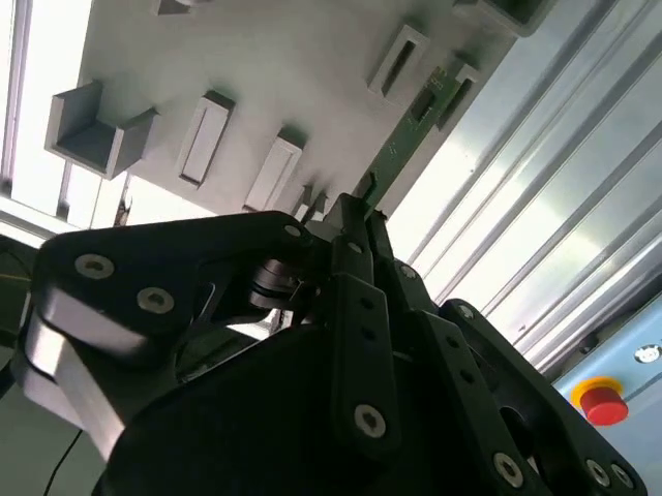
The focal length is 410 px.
Operator: How far into the scene is the spot at pixel (568, 321), counting from the camera, in millimetres? Just the number.
Robot: 323
Operator: Roughly how much farther back than the grey fixture plate at (259, 62) is the red button at (600, 401), in millimetres? Just the number.
Robot: 69
Operator: Does the spot at pixel (162, 61) sit beyond the 540 mm mark from the camera?
Robot: no
Operator: From where this photo was taken, how far away is the spot at pixel (261, 66), in millimetres? Just the number.
Robot: 228
Operator: How far into the scene is the spot at pixel (513, 364), counting from the camera, in millimetres? Just the number.
Robot: 106
Operator: Along the viewing direction, how far away is the spot at pixel (418, 335), in millimetres? Just the number.
Robot: 99
